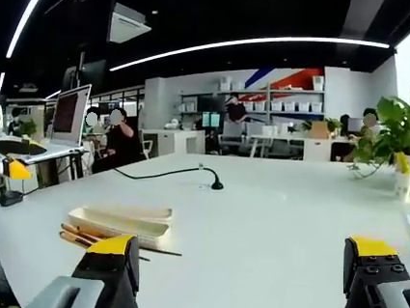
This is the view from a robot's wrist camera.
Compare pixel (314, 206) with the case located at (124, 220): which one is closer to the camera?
case located at (124, 220)
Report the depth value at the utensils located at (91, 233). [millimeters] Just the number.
335
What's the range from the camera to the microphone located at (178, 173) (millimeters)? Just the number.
824
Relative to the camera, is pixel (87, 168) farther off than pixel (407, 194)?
yes
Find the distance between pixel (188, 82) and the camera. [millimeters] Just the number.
5471
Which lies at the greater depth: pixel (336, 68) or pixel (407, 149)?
pixel (336, 68)
